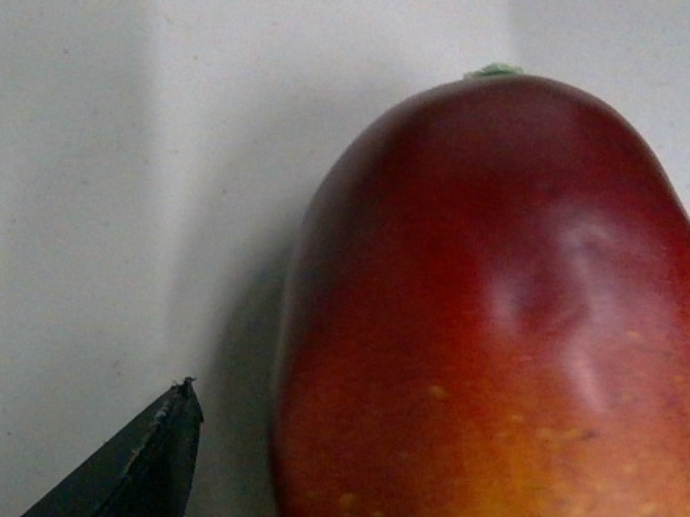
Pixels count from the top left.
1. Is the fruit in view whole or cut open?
The fruit looks whole, with no cuts in the part I can see.
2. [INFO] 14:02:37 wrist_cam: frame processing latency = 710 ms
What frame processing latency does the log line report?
The log line reports a frame processing latency of 710 ms.
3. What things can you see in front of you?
A reddish fruit, a pale surface and a dark gripper tip.
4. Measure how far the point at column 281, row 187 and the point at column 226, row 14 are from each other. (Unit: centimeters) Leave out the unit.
4
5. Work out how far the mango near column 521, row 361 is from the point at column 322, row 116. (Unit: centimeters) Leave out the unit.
8
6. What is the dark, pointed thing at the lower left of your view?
It looks like the tip of one of my gripper's fingers.
